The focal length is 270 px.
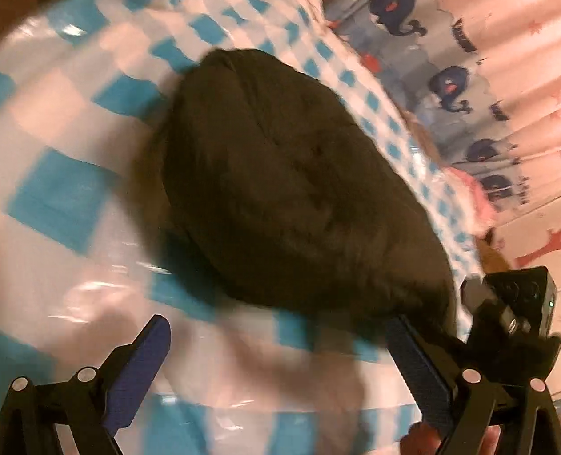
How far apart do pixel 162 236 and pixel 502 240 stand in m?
2.18

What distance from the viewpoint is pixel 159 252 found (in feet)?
0.57

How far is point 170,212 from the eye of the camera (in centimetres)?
19.2

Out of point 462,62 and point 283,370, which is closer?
point 283,370

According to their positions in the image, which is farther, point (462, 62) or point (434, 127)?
point (434, 127)

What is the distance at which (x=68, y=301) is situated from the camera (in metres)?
0.12

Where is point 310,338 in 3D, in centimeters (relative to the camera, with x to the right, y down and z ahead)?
(2.9, 10.6, 24.7)

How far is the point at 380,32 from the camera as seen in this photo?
79.2 cm

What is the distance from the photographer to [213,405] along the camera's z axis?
154 mm

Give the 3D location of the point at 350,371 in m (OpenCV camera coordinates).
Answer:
(0.079, 0.160, 0.268)

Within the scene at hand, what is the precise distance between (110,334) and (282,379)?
14.3 centimetres

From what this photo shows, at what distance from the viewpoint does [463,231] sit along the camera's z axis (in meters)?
0.98

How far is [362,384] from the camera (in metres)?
0.28

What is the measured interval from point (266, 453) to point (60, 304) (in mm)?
185

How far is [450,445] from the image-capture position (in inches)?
1.48

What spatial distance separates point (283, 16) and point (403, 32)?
0.62 m

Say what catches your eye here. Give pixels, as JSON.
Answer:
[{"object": "dark olive padded garment", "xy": [291, 191]}, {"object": "blue-and-white checked plastic table cover", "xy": [56, 183]}]
